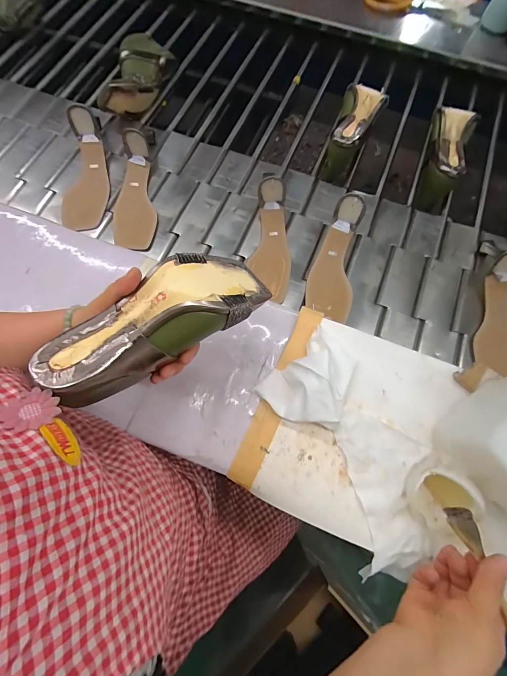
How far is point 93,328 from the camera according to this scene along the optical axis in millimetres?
279

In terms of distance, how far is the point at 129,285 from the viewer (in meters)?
0.291

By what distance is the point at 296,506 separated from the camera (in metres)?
0.374

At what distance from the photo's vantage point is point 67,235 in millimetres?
505

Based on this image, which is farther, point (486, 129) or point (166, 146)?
point (486, 129)

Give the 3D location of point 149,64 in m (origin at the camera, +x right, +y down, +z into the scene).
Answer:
(-0.215, -0.567, 0.636)

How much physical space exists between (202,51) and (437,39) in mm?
584

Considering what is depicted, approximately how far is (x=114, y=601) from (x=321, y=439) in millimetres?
266

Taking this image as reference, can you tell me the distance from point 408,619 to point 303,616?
13.57 inches

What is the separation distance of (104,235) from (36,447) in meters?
0.437

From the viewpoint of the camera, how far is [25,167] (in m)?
0.603

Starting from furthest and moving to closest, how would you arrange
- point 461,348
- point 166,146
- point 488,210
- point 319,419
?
1. point 488,210
2. point 166,146
3. point 461,348
4. point 319,419

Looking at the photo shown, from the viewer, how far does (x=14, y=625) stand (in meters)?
0.157

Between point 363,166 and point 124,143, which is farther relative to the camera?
point 363,166

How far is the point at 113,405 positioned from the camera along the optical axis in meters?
0.415

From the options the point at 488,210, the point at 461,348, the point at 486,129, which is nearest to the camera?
the point at 461,348

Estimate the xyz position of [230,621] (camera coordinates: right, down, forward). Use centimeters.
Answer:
(-5.1, 62.6, 67.5)

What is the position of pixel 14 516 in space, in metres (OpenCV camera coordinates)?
(-0.139, 0.104, 0.178)

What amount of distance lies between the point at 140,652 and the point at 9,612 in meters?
0.097

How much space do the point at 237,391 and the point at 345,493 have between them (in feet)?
0.598

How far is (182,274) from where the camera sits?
0.298 meters

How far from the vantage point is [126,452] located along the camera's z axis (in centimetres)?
31.6

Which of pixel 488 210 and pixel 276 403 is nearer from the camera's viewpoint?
pixel 276 403
